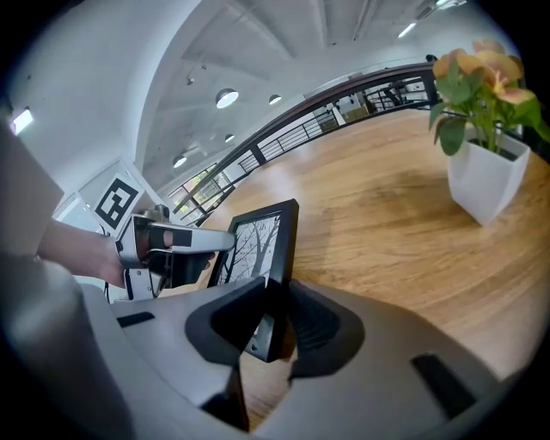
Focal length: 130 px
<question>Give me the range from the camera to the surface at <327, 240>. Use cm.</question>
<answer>That's 13.8 cm.</answer>
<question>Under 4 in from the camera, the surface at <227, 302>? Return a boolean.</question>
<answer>True</answer>
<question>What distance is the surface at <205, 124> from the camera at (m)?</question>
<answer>Roughly 3.592 m.</answer>
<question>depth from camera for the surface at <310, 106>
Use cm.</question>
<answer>Depth: 61.0 cm.</answer>
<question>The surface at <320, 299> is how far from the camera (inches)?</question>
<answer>It's roughly 2.7 in from the lens.</answer>
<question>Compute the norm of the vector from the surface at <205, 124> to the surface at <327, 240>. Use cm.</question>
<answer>approx 534.3 cm</answer>
